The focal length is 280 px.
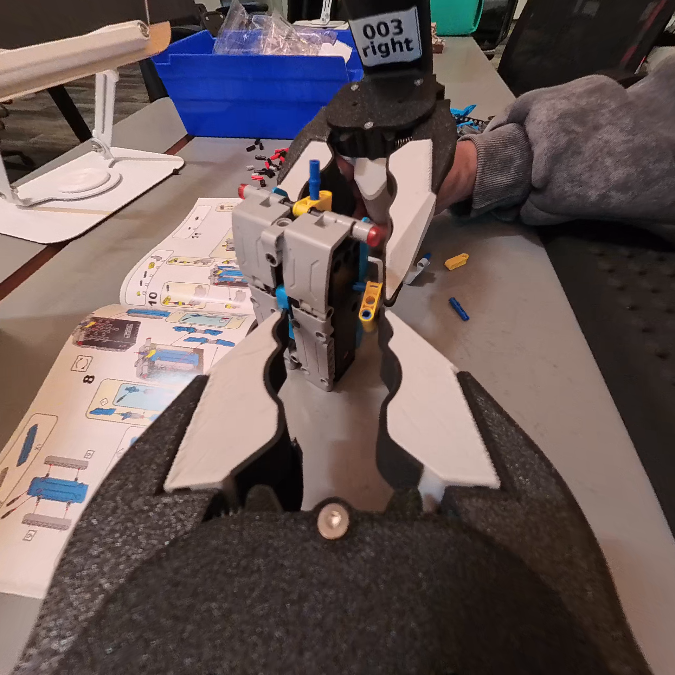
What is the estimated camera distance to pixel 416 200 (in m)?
0.152

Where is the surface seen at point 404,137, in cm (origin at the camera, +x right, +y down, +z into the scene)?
(4.2, -12.6, 17.8)

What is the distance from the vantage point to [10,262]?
28.7cm

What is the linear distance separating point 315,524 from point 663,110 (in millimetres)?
357

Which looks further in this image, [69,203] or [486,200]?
[69,203]

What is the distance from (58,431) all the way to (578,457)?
319 mm

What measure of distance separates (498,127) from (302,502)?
1.119ft

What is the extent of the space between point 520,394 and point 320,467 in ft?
0.470

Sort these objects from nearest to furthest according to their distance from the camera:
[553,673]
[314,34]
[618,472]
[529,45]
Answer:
[553,673] → [618,472] → [314,34] → [529,45]

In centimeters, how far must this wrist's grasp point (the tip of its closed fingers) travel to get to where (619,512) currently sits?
18.7

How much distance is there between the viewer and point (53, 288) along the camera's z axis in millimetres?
263

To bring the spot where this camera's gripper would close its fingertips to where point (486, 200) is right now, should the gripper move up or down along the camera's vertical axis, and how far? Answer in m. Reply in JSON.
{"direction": "up", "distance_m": 0.115}

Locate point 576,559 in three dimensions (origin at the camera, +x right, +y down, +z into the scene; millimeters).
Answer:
(42, 39, 50)

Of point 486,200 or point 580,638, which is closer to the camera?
point 580,638

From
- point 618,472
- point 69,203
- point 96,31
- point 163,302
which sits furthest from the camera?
point 69,203

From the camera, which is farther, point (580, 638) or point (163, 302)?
point (163, 302)

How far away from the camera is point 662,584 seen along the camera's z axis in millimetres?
135

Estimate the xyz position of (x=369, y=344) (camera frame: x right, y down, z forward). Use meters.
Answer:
(0.025, 0.006, 0.221)

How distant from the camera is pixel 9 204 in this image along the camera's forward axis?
1.142 feet

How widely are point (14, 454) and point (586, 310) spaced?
410mm

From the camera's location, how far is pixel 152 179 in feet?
1.260

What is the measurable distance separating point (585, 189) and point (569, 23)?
4.128ft

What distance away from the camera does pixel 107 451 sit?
0.171 metres

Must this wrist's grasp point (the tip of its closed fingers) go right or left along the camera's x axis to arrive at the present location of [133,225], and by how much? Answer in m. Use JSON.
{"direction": "left", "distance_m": 0.233}

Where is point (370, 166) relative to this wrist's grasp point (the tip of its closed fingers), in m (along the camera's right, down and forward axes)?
(0.023, -0.105, 0.045)

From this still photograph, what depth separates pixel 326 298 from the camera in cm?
12.7

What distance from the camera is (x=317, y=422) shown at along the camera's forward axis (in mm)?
185
